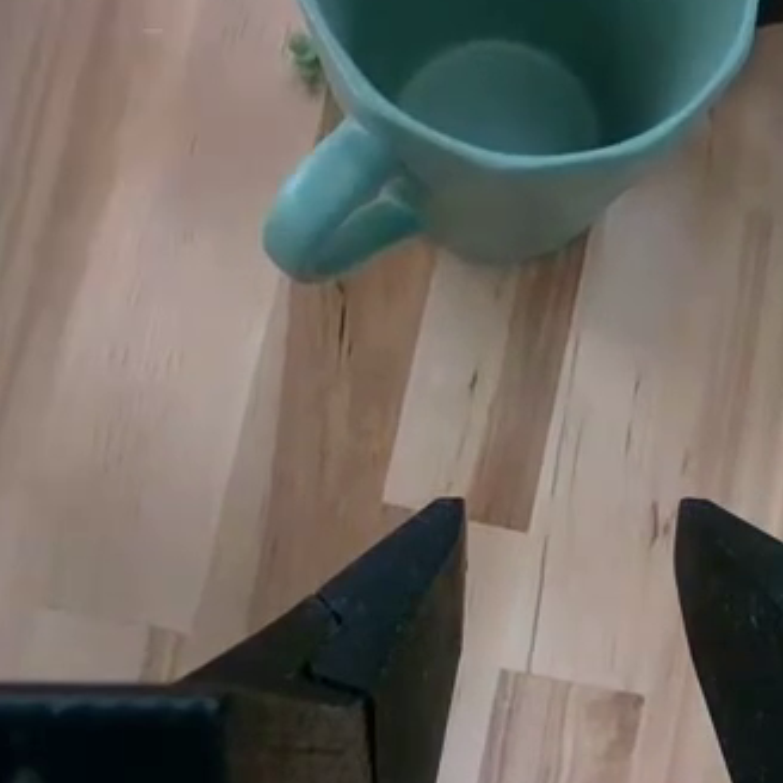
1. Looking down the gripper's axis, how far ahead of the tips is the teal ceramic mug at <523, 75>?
Approx. 6.3 inches
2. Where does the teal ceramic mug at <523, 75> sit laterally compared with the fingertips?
Left by 0.3 inches
